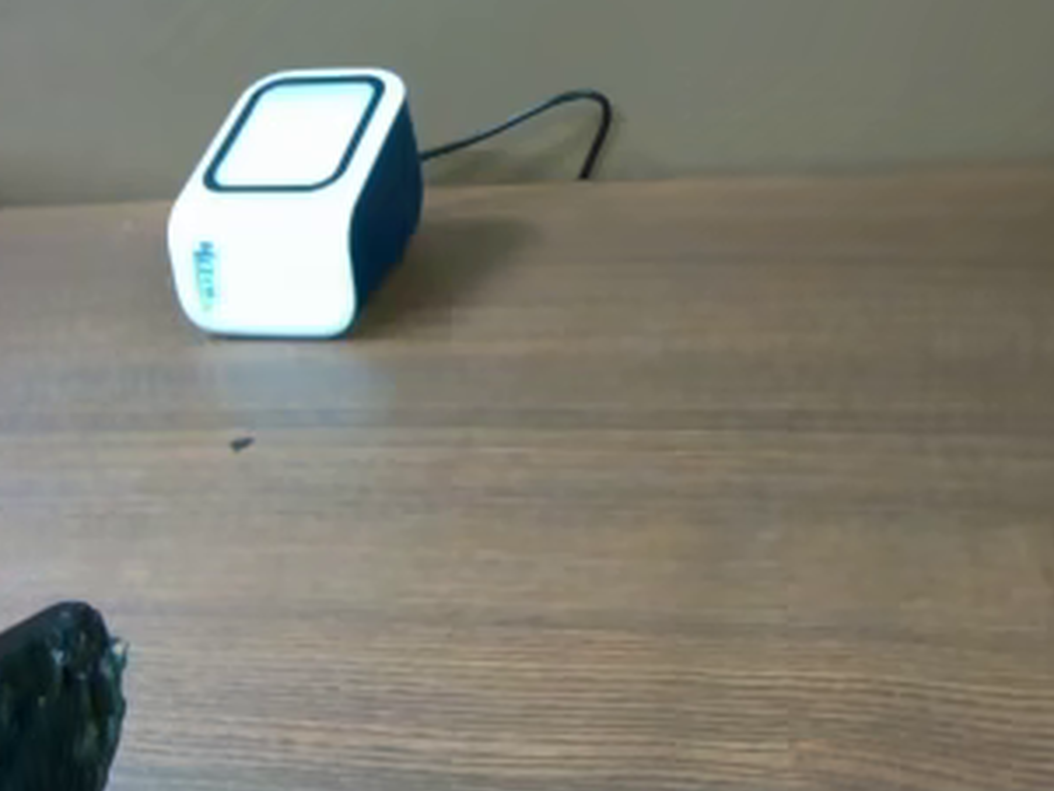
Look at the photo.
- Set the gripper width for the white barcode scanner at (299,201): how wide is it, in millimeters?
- 111 millimeters.
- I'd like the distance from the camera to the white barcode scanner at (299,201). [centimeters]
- 49.3 centimeters.
